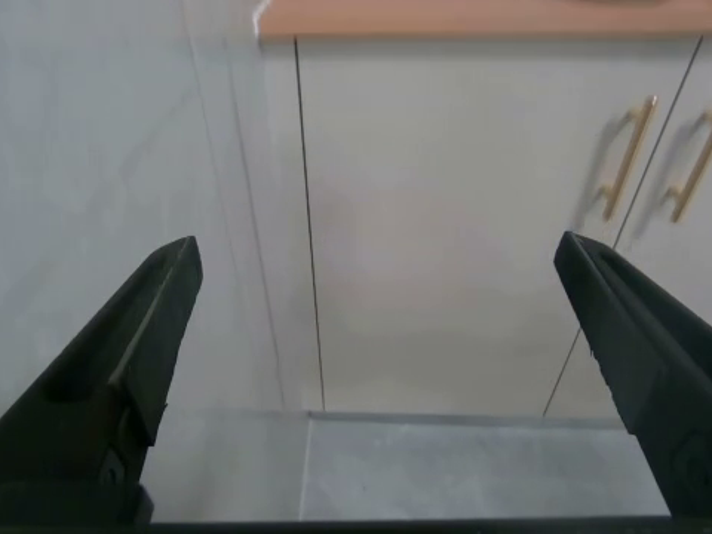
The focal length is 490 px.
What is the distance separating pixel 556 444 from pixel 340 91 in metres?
0.800

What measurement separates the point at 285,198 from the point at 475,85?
0.802 ft

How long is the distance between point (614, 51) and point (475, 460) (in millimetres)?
729

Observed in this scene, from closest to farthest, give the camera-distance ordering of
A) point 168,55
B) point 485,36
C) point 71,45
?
point 71,45 → point 168,55 → point 485,36

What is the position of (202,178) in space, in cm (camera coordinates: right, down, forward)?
(-10.2, -5.9, 32.0)

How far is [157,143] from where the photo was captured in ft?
0.832

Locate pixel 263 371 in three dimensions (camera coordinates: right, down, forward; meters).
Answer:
(-0.103, 0.116, 0.534)

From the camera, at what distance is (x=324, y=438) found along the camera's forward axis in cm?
93.8

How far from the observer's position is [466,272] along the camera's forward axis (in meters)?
0.665

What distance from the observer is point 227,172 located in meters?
0.373

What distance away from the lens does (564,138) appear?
1.774ft

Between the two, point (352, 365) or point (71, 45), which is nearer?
point (71, 45)

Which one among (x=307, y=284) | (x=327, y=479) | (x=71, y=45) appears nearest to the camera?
(x=71, y=45)

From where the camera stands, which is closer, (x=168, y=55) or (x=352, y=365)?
(x=168, y=55)

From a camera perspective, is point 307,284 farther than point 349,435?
No

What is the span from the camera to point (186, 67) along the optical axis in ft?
0.940

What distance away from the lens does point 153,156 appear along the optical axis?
0.251m

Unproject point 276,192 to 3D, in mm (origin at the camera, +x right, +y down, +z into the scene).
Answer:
(-92, -88, 564)

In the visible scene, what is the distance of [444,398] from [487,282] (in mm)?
272

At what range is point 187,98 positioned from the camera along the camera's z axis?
0.290m

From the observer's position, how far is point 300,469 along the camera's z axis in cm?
84.2

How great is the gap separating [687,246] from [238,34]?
609 mm

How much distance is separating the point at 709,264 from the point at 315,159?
549 mm
